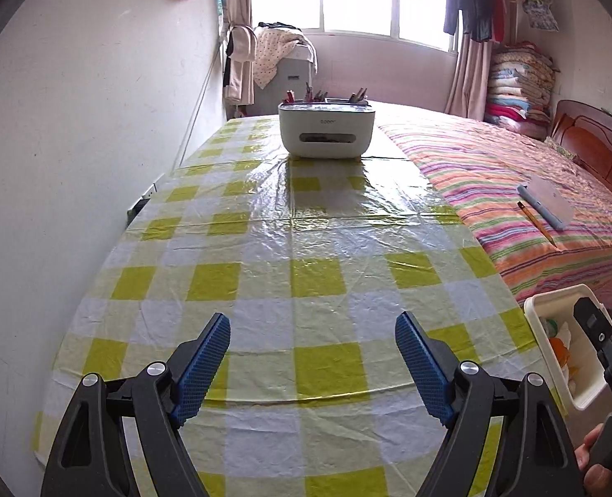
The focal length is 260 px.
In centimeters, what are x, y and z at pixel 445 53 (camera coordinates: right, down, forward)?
(151.0, -216.0, 186.3)

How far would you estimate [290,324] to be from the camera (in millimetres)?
229

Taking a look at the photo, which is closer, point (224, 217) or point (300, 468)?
point (300, 468)

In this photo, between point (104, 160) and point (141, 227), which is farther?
point (104, 160)

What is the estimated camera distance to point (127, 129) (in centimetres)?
55.3

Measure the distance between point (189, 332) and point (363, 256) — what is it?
0.21 metres

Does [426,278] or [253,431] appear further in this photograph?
[426,278]

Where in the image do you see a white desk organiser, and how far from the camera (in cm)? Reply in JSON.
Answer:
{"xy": [327, 132], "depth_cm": 47.0}

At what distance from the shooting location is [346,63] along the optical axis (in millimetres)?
2067

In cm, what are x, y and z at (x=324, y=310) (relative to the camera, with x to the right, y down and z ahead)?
(1.8, 5.9, 24.1)

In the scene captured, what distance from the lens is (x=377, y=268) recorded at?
0.28m

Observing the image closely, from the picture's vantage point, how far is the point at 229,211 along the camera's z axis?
0.38m

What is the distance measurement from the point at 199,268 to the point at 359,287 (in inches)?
7.31

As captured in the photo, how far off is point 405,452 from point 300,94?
2221 millimetres

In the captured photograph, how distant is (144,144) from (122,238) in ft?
1.69

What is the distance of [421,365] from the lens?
0.08m

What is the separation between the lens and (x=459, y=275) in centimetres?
27.0

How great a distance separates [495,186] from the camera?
456mm

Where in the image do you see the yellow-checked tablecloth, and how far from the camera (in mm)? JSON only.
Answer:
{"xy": [310, 250], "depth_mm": 310}
